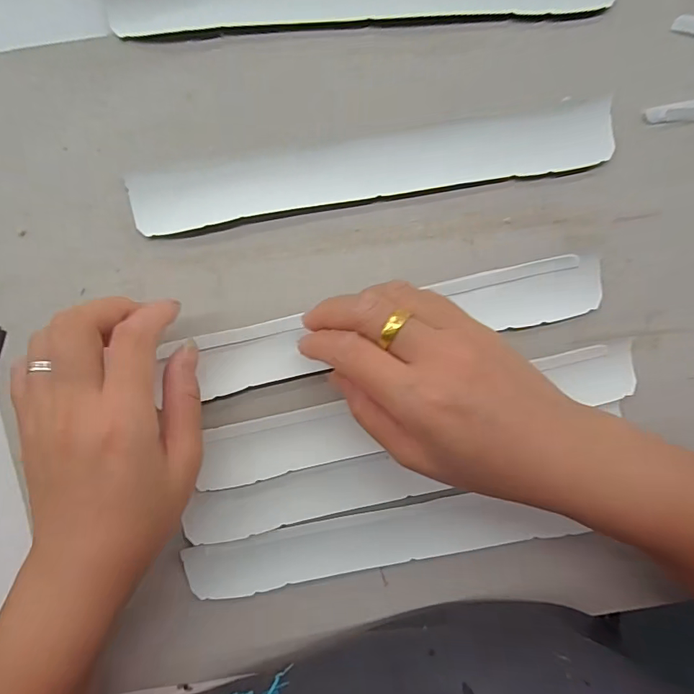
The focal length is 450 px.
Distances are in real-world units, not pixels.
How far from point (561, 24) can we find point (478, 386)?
0.208m

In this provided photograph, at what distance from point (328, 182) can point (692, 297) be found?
22.1cm

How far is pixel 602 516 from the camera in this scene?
7.93 inches

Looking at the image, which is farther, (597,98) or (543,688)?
(597,98)

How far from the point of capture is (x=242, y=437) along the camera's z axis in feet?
0.820

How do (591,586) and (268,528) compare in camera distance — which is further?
(591,586)

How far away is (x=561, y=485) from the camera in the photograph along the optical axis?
19.4 centimetres

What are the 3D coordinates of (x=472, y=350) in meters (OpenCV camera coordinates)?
(0.051, 0.002, 0.191)

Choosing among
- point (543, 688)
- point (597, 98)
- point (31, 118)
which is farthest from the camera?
point (597, 98)

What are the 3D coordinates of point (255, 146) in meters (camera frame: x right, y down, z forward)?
(-0.050, -0.107, 0.242)

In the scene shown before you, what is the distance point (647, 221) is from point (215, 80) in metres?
0.249

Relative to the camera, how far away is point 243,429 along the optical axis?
251 mm

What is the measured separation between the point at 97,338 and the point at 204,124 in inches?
5.14

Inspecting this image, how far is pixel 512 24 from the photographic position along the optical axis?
0.838 feet

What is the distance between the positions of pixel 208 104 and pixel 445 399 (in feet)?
0.639

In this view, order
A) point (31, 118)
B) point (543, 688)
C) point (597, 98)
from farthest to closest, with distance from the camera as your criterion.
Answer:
point (597, 98)
point (31, 118)
point (543, 688)

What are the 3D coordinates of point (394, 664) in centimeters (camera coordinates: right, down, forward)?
(2.0, 14.2, 19.6)

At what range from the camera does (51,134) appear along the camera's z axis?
227 mm

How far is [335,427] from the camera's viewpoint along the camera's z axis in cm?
25.8

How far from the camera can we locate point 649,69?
0.869 ft

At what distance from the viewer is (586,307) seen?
0.896 ft

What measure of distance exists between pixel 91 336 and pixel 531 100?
0.253 meters
